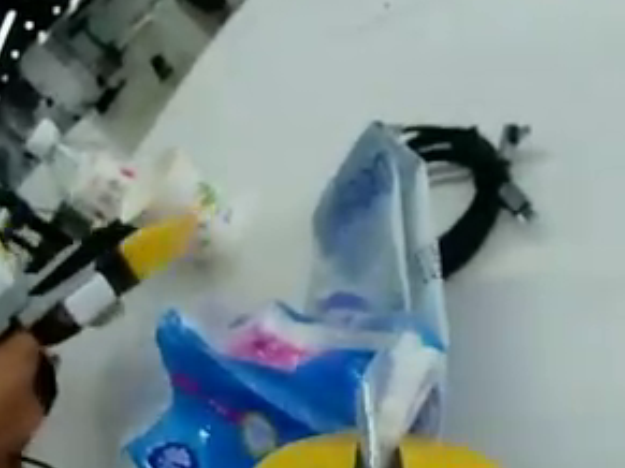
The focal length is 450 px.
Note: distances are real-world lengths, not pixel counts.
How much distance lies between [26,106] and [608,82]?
6355 mm

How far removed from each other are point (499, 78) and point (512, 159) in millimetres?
79

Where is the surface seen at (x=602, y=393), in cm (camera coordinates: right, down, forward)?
(10.7, 6.1, 13.8)

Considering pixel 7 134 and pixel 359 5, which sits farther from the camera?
pixel 7 134

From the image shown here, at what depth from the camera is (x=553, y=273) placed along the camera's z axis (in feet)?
0.587

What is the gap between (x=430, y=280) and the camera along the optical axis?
0.136 meters

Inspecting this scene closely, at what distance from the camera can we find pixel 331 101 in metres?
0.394

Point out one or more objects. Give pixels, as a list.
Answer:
- cable (469,185)
- pack (301,374)

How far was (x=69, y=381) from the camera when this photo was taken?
0.454 meters

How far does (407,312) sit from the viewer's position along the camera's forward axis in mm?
132

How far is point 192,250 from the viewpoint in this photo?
35.5 centimetres

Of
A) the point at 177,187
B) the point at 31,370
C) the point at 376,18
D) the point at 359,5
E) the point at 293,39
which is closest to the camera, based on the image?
the point at 31,370

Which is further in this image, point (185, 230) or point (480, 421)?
point (185, 230)

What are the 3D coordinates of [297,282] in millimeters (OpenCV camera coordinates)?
(-10, 30, 287)

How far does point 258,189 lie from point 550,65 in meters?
0.251

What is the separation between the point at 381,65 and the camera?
0.378 m

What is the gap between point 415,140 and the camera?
26.6cm

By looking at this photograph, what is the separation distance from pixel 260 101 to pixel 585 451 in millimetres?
464
